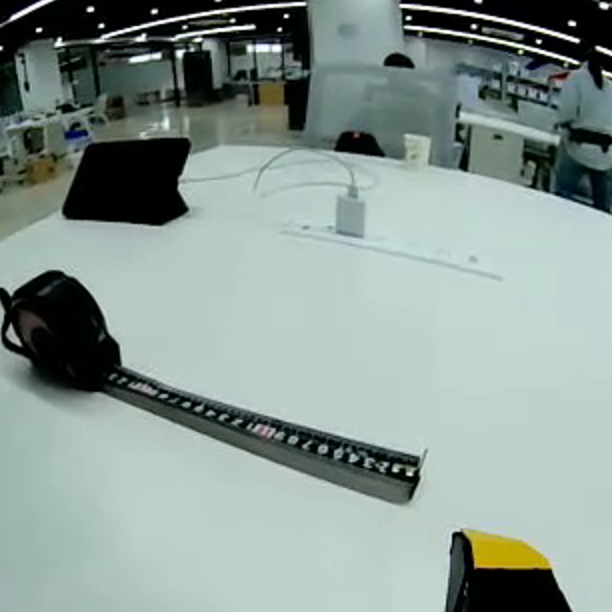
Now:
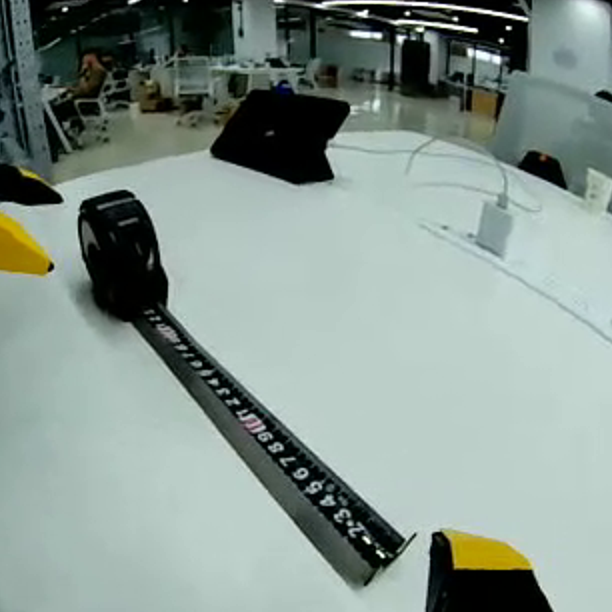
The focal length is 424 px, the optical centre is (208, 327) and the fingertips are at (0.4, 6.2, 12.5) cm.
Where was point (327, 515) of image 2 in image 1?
[360, 467]
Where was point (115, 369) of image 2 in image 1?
[107, 435]
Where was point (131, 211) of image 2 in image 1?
[70, 288]
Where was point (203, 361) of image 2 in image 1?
[189, 400]
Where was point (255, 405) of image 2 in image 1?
[255, 416]
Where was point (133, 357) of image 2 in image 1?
[118, 419]
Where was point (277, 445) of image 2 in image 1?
[292, 438]
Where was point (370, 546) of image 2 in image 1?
[400, 472]
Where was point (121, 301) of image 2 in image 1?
[82, 374]
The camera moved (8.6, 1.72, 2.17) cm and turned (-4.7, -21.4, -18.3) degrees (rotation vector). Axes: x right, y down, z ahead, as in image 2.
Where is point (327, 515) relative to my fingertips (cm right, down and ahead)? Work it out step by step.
Match in image 1: (360, 467)
Lens distortion: large, but it mostly cancels out here
Corrected for the turn = (360, 467) rotated by (4.7, 21.4, 18.3) degrees = (503, 530)
Disparity in x = 503 - 327 = 176 px
Pixels from centre = 503 - 208 = 295 px
Depth = (focal length × move right - pixels from centre × move ahead) / disparity = (424 × 8.6 - 295 × 2.17) / 176 = (3646.4 - 640.15) / 176 = 3006.25 / 176 = 17.1 cm
Right of the camera ≈ 5.3 cm
Down from the camera ≈ 8.4 cm
From the fingertips = (right, down, depth) - fingertips = (5.3, 8.4, 17.1) - (0.4, 6.2, 12.5) = (4.9, 2.2, 4.6) cm
Between the fingers? no
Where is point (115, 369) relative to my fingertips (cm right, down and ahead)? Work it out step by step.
Match in image 1: (107, 435)
Lens distortion: small
Corrected for the turn = (107, 435) rotated by (4.7, 21.4, 18.3) degrees = (243, 386)
Disparity in x = 243 - 115 = 128 px
Pixels from centre = 243 - 208 = 35 px
Depth = (focal length × move right - pixels from centre × move ahead) / disparity = (424 × 8.6 - 35 × 2.17) / 128 = (3646.4 - 75.95) / 128 = 3570.45 / 128 = 27.9 cm
Right of the camera ≈ -6.3 cm
Down from the camera ≈ 2.8 cm
From the fingertips = (right, down, depth) - fingertips = (-6.3, 2.8, 27.9) - (0.4, 6.2, 12.5) = (-6.7, -3.4, 15.4) cm
Between the fingers? no
